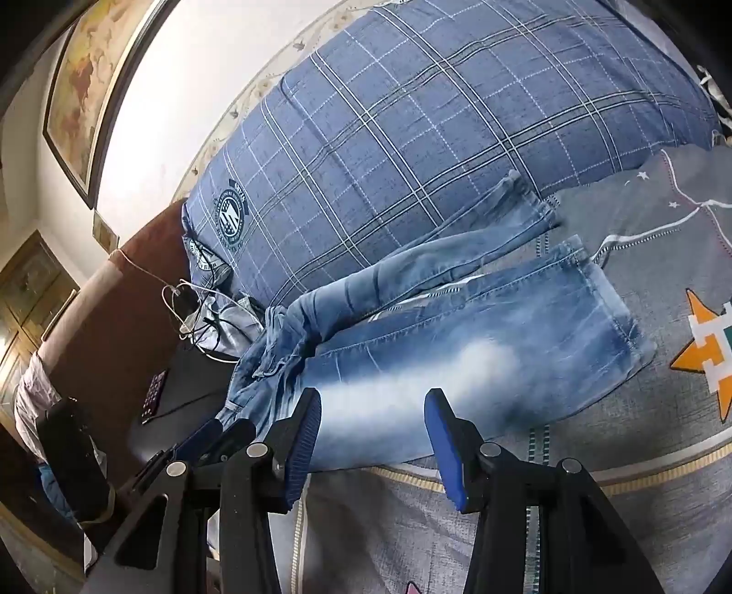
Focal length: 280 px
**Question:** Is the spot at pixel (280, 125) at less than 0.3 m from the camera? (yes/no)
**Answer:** no

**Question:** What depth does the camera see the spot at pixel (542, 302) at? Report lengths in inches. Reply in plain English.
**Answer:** The depth of the spot at pixel (542, 302) is 8.0 in.

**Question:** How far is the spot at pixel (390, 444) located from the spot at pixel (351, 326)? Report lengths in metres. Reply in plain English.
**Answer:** The spot at pixel (390, 444) and the spot at pixel (351, 326) are 0.210 m apart.

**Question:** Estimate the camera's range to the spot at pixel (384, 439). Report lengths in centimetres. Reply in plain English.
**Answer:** The distance from the camera to the spot at pixel (384, 439) is 22.9 cm.

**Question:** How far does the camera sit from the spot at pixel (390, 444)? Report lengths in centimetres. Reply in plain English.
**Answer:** Looking through the camera, the spot at pixel (390, 444) is about 22.1 cm away.

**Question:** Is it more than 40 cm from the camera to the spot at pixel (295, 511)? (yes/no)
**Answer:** no

